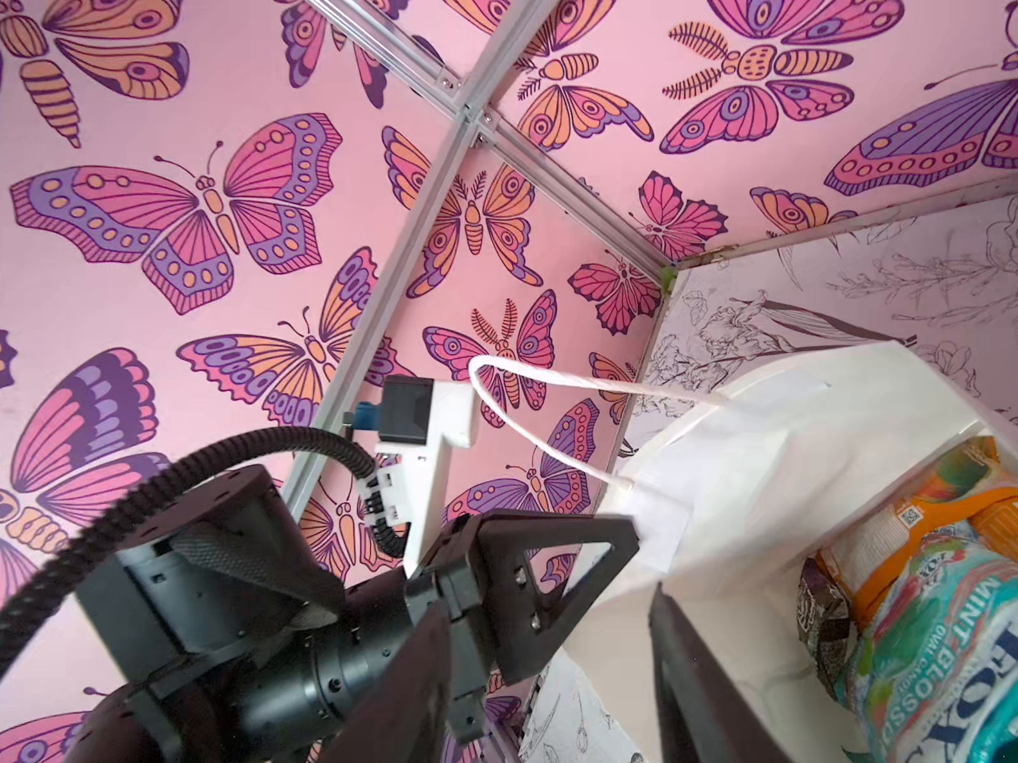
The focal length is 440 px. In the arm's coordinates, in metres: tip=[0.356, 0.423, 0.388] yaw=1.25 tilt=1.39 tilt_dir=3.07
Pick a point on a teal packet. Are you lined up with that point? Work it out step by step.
Teal packet: at (990, 648)
Spot straight below the gripper: (924, 728)
Error right in the picture: about 0.037 m
Error up in the picture: about 0.019 m
Picture right, in the arm's axes = (cos(yaw), sin(yaw)) = (cos(1.25), sin(1.25)) = (0.315, 0.949)
Picture up, in the arm's axes = (-sin(yaw), cos(yaw)) = (-0.949, 0.315)
Move = error right * picture right + error up * picture up = 0.037 * (0.315, 0.949) + 0.019 * (-0.949, 0.315) = (-0.006, 0.041) m
New position = tip + move = (0.356, 0.423) + (-0.006, 0.041) = (0.350, 0.464) m
Distance to move = sqrt((-0.006)^2 + 0.041^2) = 0.041 m
Lined up (within 0.02 m)? 0.041 >= 0.02, so no
